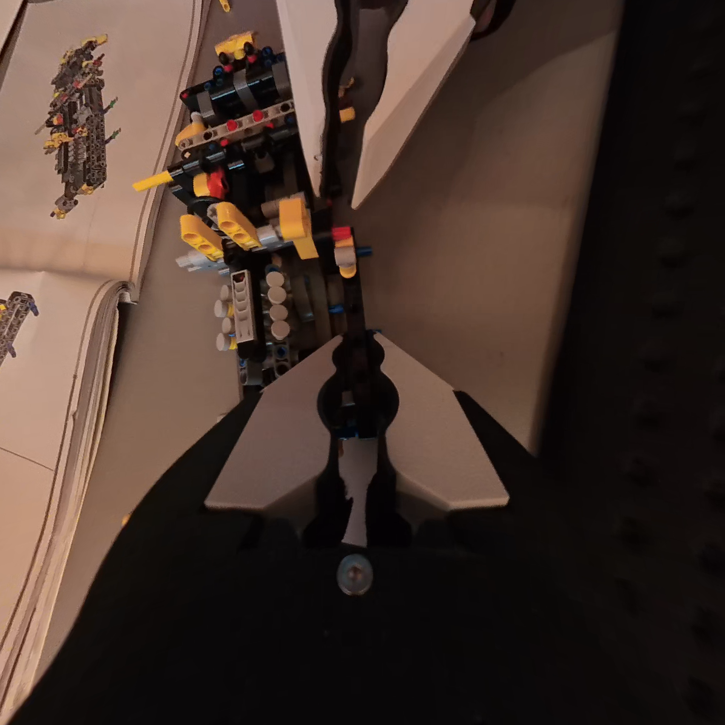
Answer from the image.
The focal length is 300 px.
Let me know the depth of the pale table at column 451, row 274. I need it in cm. Format: JSON
=> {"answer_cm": 16.0}
Along the viewing direction, how far away is the surface at column 590, row 624, in cm? Format: JSON
=> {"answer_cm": 4.7}
Where along the depth axis is the surface at column 110, row 60, counting from the camera, in cm? Format: JSON
=> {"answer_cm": 24.0}
What's the distance between the pale table at column 451, row 274 and the surface at column 638, row 399, in cm? Format: JSON
=> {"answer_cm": 9.5}
Depth reading at the surface at column 554, row 292, in cm? Format: JSON
=> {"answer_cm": 14.8}
If I drew a straight line from the surface at column 110, row 60 to the surface at column 554, row 292, how long would it be, in cm? Format: JSON
=> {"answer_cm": 36.9}
Report the depth value at the surface at column 83, row 588. I need it in cm. Format: JSON
=> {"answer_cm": 17.1}
